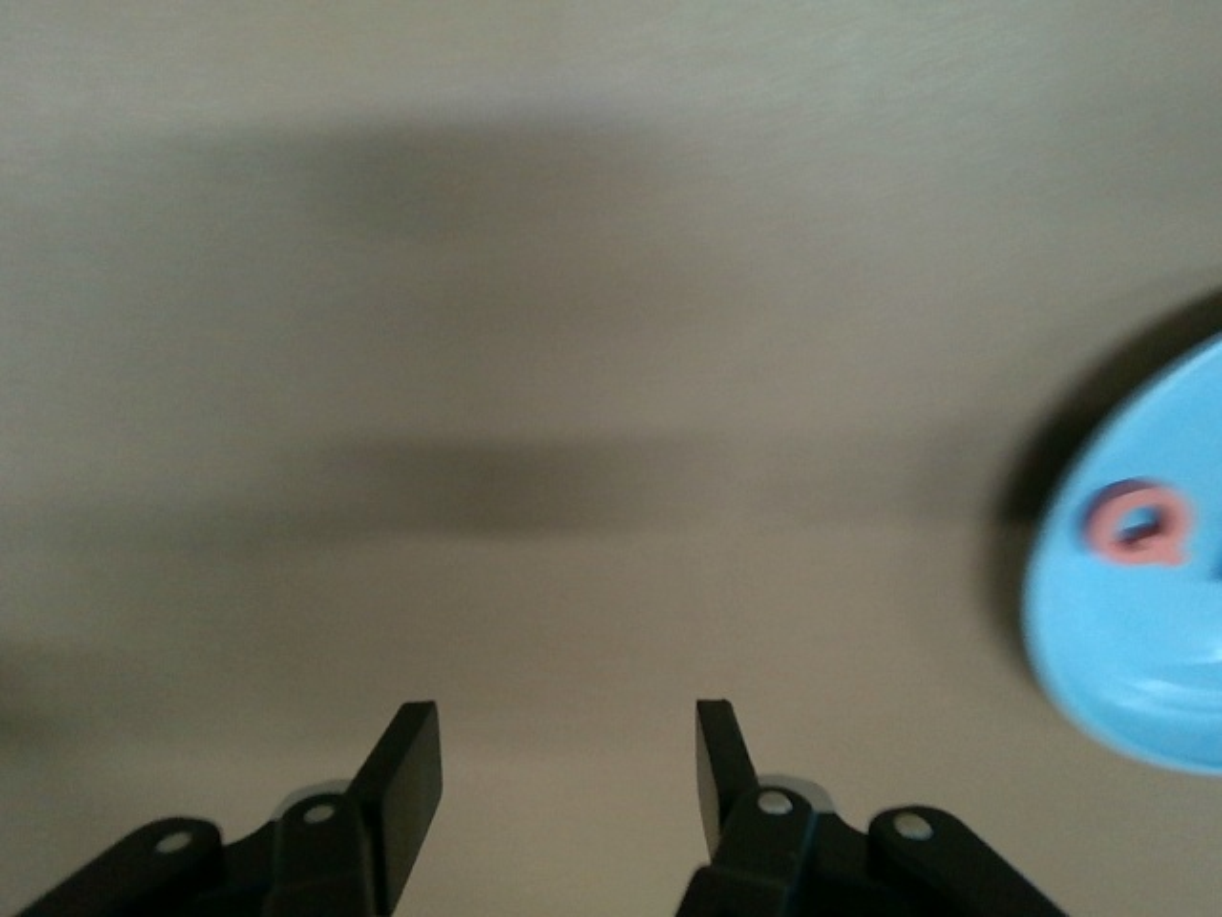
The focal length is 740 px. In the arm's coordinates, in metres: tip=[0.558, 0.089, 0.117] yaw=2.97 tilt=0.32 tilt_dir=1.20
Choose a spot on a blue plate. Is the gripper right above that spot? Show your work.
Blue plate: at (1146, 667)
Spot straight below the gripper: (602, 487)
Error right in the picture ≈ 0.214 m
Error up in the picture ≈ -0.075 m
Picture right, in the arm's axes = (cos(yaw), sin(yaw)) = (cos(2.97), sin(2.97)) = (-0.985, 0.171)
Picture up, in the arm's axes = (-sin(yaw), cos(yaw)) = (-0.171, -0.985)
Move = error right × picture right + error up × picture up = 0.214 × (-0.985, 0.171) + (-0.075) × (-0.171, -0.985) = (-0.198, 0.110) m
New position = tip + move = (0.558, 0.089) + (-0.198, 0.110) = (0.360, 0.199) m
Distance to move = √((-0.198)² + 0.110²) = 0.227 m
Lined up (within 0.02 m)? 0.227 ≥ 0.02, so no
